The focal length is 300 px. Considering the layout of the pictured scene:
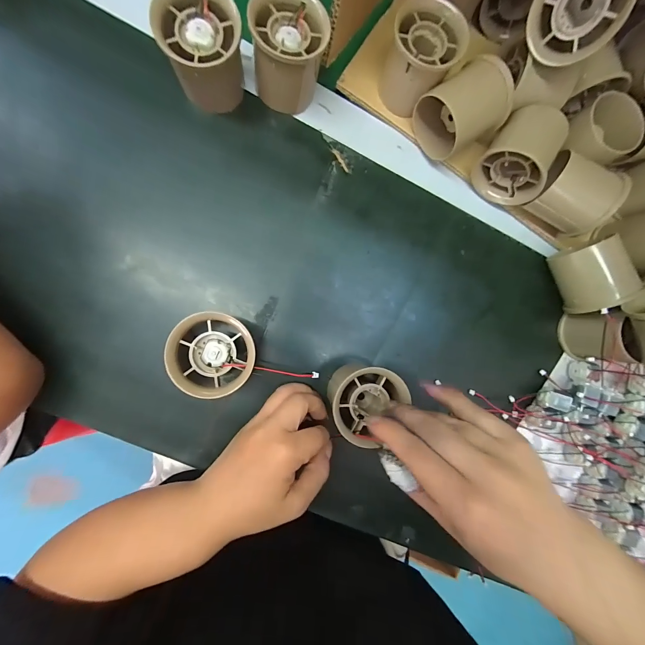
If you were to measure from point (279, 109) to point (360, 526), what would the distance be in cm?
35.8

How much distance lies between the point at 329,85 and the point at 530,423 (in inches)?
13.90

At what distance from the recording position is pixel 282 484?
18.8cm

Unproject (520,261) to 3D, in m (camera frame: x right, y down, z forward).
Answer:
(0.189, -0.058, 0.284)

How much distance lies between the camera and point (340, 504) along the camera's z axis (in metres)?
0.256

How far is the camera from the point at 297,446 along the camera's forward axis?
0.194 metres

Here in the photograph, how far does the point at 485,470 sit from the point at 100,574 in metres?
0.236

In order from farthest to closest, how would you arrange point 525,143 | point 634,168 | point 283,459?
point 634,168, point 525,143, point 283,459

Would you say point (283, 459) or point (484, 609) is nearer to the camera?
point (283, 459)

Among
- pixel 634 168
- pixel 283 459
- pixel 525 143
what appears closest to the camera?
pixel 283 459

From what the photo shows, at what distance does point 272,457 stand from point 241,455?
24 millimetres

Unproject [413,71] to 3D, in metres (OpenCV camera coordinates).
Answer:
(0.068, -0.188, 0.223)

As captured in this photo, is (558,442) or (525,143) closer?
(525,143)

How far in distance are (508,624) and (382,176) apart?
381 millimetres

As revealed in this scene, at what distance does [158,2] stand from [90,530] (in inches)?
13.80

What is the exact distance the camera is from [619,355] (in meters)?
0.240

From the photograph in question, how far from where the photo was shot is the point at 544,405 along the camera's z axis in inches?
10.52

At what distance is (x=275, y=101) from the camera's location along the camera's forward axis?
0.796 feet

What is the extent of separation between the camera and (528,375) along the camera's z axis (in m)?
0.286

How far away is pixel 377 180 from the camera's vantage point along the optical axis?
264 mm

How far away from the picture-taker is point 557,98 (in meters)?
0.242

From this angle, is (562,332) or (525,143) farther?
(562,332)

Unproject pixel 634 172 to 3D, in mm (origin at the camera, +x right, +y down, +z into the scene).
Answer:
(290, -140, 277)
